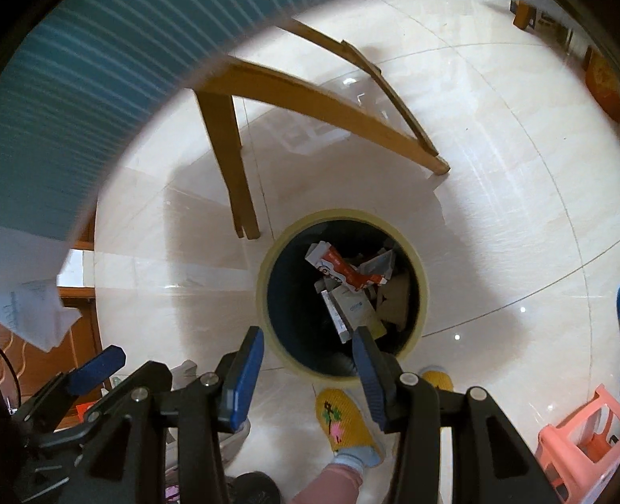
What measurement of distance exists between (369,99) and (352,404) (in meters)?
0.801

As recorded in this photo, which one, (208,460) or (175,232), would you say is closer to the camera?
(208,460)

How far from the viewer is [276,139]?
0.687 meters

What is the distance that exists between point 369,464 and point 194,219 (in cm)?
91.9

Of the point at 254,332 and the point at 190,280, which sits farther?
the point at 190,280

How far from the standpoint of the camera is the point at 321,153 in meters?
0.620

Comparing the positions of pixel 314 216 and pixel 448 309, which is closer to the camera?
pixel 314 216

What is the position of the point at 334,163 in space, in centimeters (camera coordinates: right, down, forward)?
(6.4, -22.9, 60.0)

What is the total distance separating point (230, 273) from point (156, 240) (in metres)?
0.468

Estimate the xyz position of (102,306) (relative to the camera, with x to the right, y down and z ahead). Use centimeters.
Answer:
(-132.4, 31.9, 110.8)

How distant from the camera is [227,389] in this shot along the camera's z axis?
71 millimetres

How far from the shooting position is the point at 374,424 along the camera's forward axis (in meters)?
0.461

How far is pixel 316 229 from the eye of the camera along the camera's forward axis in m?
0.355

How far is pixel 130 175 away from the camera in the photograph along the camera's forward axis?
1.122 meters

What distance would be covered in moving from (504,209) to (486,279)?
171 millimetres

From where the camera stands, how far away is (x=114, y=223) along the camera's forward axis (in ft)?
3.720

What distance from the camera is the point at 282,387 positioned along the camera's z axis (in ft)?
1.904
